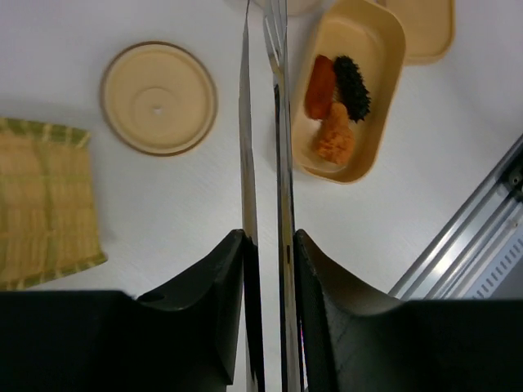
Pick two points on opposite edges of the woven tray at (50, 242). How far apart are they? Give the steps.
Physical size ≈ 14.0 cm
Edges: (53, 125), (53, 278)
Size in the image = 278 - 125 = 153 px
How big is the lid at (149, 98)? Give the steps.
Physical size ≈ 10.9 cm
Edges: (101, 98), (216, 98)
Size in the image = 216 - 101 = 115 px
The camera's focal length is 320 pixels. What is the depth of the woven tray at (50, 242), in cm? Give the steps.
Depth = focal length · physical size / size in the image = 320 · 14.0 / 153 = 29.3 cm
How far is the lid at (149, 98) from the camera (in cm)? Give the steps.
Depth = focal length · physical size / size in the image = 320 · 10.9 / 115 = 30.3 cm
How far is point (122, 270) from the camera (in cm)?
33.7
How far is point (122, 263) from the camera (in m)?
0.336
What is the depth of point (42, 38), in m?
0.294
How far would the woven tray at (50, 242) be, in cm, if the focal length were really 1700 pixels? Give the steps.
Depth = focal length · physical size / size in the image = 1700 · 14.0 / 153 = 155.6 cm
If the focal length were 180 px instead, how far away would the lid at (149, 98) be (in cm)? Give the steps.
Depth = focal length · physical size / size in the image = 180 · 10.9 / 115 = 17.1 cm
